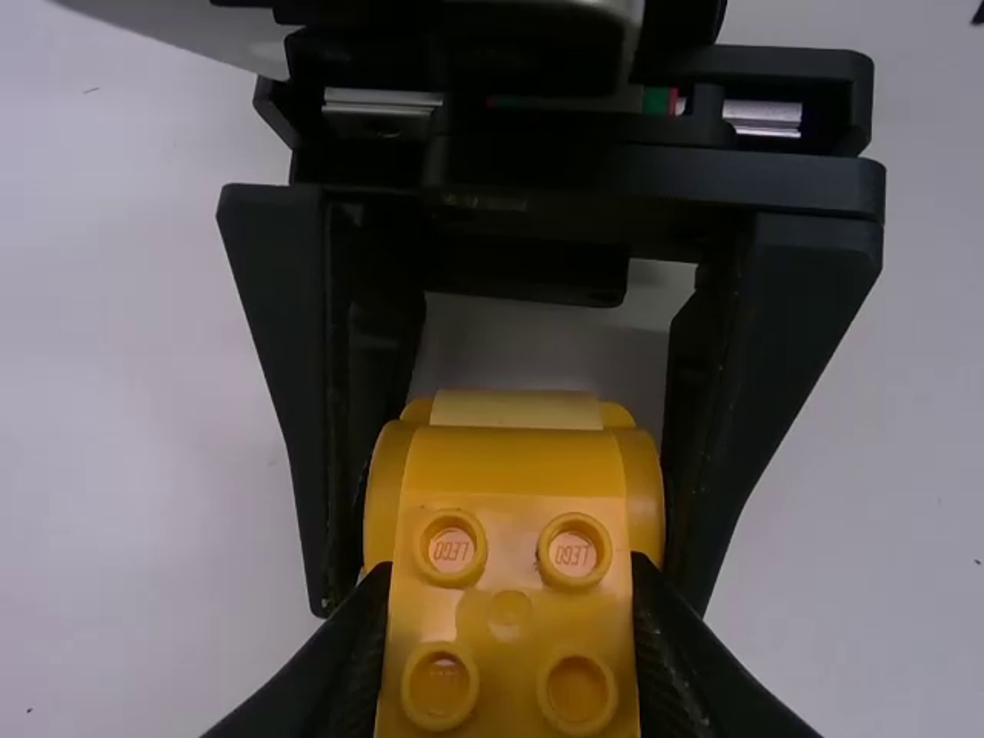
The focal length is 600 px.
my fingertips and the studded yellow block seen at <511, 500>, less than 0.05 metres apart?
yes
